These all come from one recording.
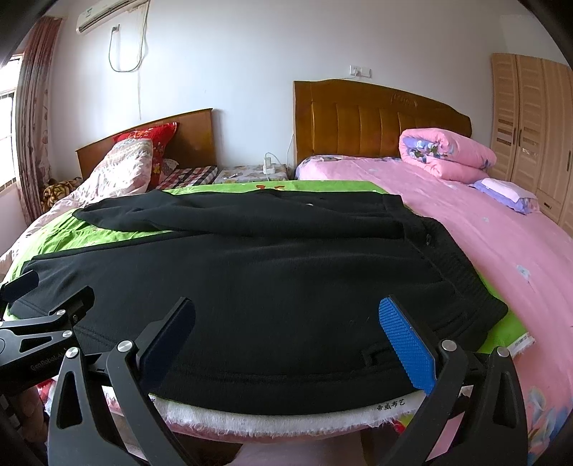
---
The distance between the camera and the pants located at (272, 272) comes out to 26.2 cm.
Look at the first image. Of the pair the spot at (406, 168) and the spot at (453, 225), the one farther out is the spot at (406, 168).
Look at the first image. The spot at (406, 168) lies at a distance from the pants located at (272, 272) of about 127.0 cm.
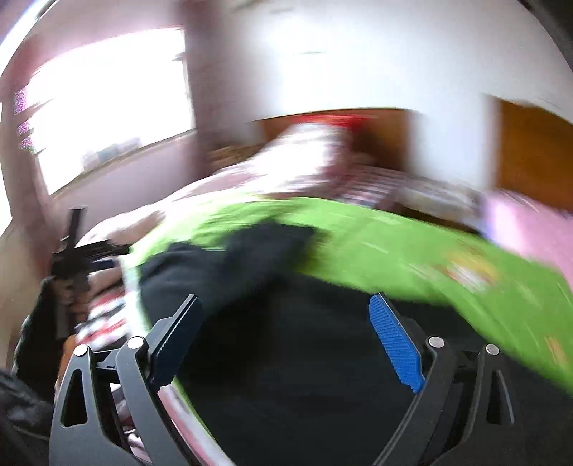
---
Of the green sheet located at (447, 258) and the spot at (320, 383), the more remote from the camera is the green sheet located at (447, 258).
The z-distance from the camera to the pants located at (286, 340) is 25.7 cm.
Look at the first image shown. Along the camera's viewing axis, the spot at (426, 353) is 6.3 cm out.
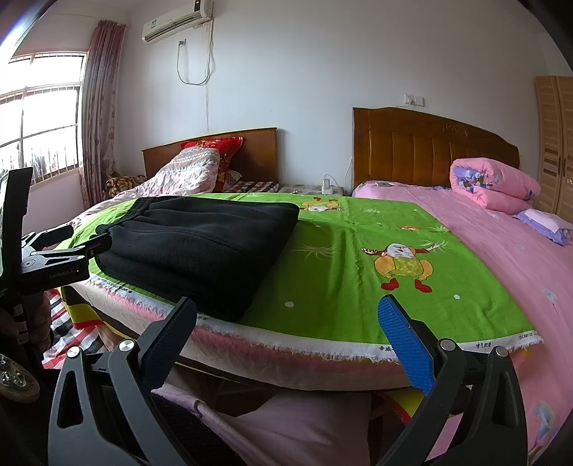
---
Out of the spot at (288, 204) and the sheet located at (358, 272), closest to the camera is the sheet located at (358, 272).
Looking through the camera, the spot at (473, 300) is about 21.9 cm away.
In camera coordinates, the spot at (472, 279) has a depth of 26.0 cm.
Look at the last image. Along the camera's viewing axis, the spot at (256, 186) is 165.3 cm out.
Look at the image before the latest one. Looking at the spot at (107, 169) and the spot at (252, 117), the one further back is the spot at (252, 117).
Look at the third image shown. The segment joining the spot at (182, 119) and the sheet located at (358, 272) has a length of 215.5 cm.
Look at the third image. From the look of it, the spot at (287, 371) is 19.7 cm from the camera.
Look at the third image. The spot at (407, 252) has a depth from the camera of 35.1 cm.
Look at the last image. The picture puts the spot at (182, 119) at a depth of 172.7 cm.
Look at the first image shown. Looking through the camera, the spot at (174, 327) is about 8.6 cm away.
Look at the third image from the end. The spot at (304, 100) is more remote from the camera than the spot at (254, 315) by 110.7 cm.
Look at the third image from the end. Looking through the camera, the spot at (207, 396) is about 13.4 cm away.
